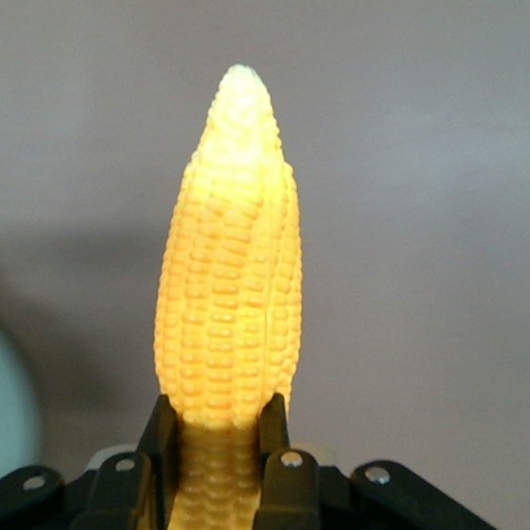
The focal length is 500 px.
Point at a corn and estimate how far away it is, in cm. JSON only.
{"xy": [227, 344], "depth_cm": 13.9}
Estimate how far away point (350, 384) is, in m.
0.397
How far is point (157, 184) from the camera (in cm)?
39.3
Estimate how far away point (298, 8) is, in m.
0.374
